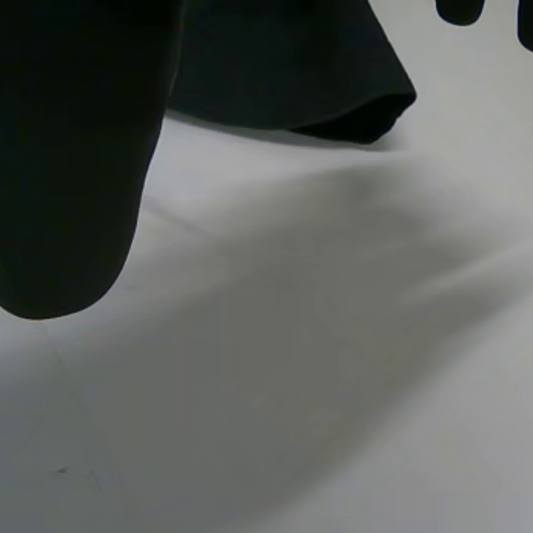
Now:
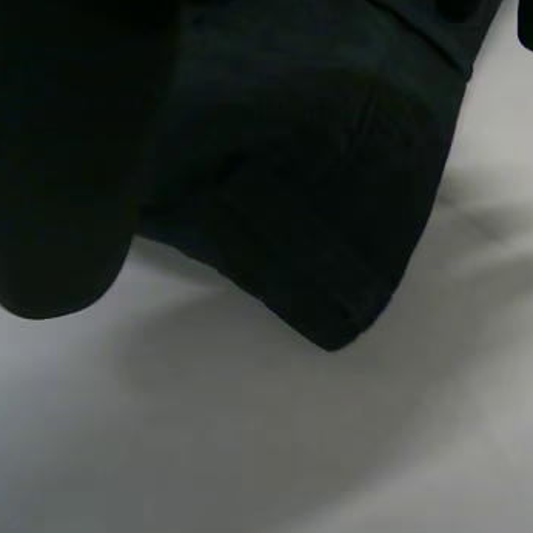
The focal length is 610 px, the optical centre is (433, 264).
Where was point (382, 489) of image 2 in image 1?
out of view
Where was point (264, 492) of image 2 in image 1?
out of view
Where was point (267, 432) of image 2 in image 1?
out of view
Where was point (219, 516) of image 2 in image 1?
out of view
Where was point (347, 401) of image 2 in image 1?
out of view
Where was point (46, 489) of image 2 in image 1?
out of view
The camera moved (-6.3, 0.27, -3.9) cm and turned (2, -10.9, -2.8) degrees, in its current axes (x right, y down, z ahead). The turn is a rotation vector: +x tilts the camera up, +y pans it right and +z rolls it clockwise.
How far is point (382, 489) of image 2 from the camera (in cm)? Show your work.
Same point in image 1: out of view, so can't triangulate
Depth by eye ≈ 16.1 cm
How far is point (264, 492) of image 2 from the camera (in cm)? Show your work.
Same point in image 1: out of view, so can't triangulate
Depth by eye ≈ 14.8 cm
